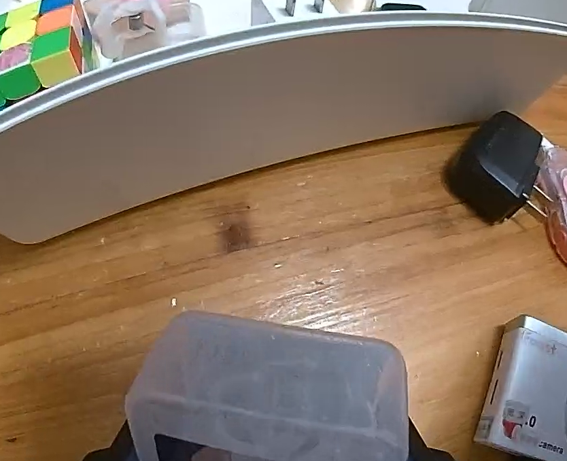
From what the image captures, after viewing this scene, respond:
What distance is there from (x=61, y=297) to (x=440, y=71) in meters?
0.177

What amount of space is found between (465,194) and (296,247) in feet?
0.281

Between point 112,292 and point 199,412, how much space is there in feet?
0.327

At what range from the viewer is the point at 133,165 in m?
0.138

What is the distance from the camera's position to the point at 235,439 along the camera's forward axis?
0.242 feet

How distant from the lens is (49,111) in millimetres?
94

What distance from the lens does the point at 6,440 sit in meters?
0.128

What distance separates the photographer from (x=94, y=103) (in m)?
0.101

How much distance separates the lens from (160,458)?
0.078 m

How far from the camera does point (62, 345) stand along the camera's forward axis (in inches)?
5.80

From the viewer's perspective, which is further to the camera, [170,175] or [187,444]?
[170,175]

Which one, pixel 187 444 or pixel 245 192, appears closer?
pixel 187 444

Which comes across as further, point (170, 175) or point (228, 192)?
point (228, 192)

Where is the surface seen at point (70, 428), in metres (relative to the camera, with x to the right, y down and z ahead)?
(-0.084, 0.075, 0.134)

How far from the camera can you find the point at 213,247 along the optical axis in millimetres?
169

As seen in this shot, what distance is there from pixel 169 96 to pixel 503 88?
0.502ft

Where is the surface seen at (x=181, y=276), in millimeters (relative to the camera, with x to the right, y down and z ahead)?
(-41, 18, 163)

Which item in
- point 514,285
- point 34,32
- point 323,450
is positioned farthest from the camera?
point 514,285

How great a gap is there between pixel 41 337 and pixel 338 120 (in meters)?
0.150

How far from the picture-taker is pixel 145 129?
4.84 inches

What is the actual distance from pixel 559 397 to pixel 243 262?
0.144 metres

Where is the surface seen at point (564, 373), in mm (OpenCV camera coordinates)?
(117, 53, 136)

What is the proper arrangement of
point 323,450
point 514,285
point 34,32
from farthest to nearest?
1. point 514,285
2. point 34,32
3. point 323,450
